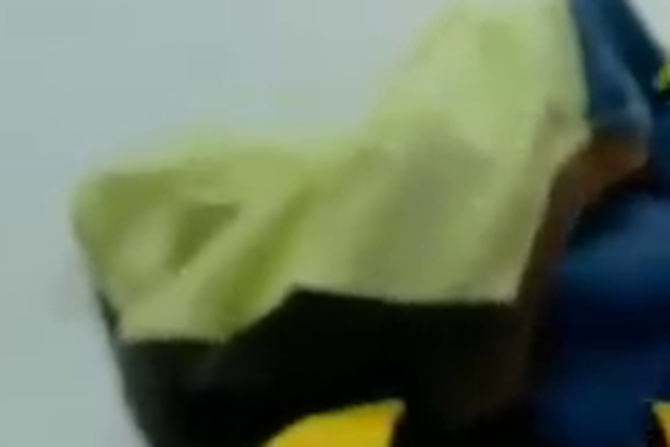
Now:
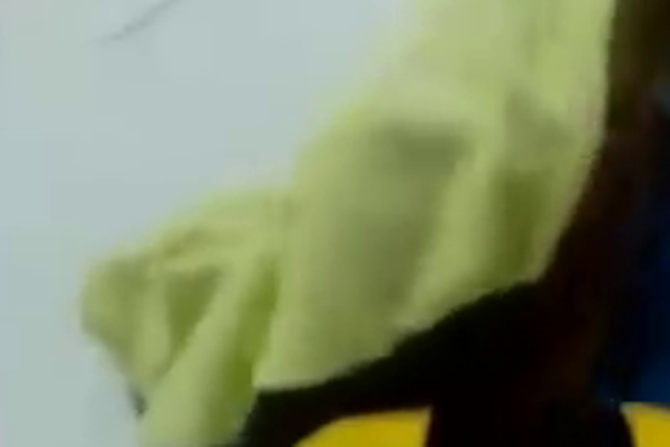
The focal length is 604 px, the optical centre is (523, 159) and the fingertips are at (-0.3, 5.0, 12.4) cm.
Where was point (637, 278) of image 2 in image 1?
[560, 295]
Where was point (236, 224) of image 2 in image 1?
[254, 175]
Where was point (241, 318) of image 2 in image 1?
[244, 261]
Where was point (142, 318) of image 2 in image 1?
[129, 231]
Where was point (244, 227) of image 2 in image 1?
[262, 180]
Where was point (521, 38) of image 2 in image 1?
[512, 96]
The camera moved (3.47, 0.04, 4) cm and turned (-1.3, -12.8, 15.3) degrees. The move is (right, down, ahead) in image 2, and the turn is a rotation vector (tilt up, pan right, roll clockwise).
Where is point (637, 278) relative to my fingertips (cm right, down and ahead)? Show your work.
Same point in image 1: (560, 295)
Lens distortion: small
Without the rotation = (560, 295) rotated by (1.3, 12.8, -15.3) degrees = (733, 253)
Parallax in x = 733 − 637 = 96 px
Pixels from centre = 733 − 523 = 210 px
Depth = (focal length × move right − pixels from centre × move ahead) / parallax = (604 × 3.47 − 210 × 4) / 96 = (2095.88 − 840) / 96 = 1255.88 / 96 = 13.1 cm
Right of the camera = (x − centre x) × depth / focal length = (637 − 523) × 13.1 / 604 = 2.5 cm
Down from the camera = (y − centre y) × depth / focal length = (278 − 159) × 13.1 / 604 = 2.6 cm
From the fingertips = (right, down, depth) − fingertips = (2.5, 2.6, 13.1) − (-0.3, 5.0, 12.4) = (2.8, -2.4, 0.7) cm
Would the fingertips close on that exact spot? no
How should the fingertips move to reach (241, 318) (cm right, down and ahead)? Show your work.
Same point in image 1: (244, 261)
Lens distortion: noticeable, but triangulation still works here
Without the rotation = (244, 261) rotated by (1.3, 12.8, -15.3) degrees = (426, 289)
Parallax in x = 426 − 241 = 185 px
Pixels from centre = 426 − 523 = -97 px
Depth = (focal length × move right − pixels from centre × move ahead) / parallax = (604 × 3.47 − (-97) × 4) / 185 = (2095.88 − (-388)) / 185 = 2483.88 / 185 = 13.4 cm
Right of the camera ≈ -6.9 cm
Down from the camera ≈ 4.0 cm
From the fingertips = (right, down, depth) − fingertips = (-6.9, 4.0, 13.4) − (-0.3, 5.0, 12.4) = (-6.6, -1.0, 1.0) cm
Would the fingertips close on that exact spot? no
